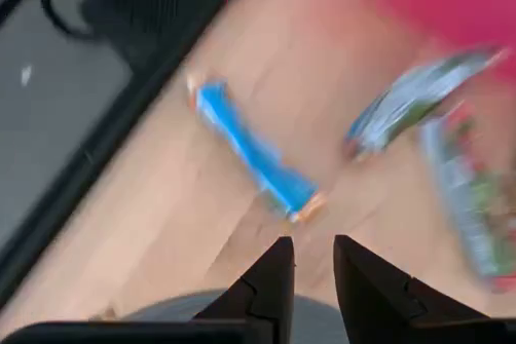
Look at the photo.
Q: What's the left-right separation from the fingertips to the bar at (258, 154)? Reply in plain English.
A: Measured sideways from the fingers, the position of the bar at (258, 154) is 2.9 centimetres to the left.
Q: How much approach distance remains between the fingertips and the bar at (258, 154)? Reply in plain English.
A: For the fingertips to be even with the bar at (258, 154), the arm must advance 17.9 centimetres.
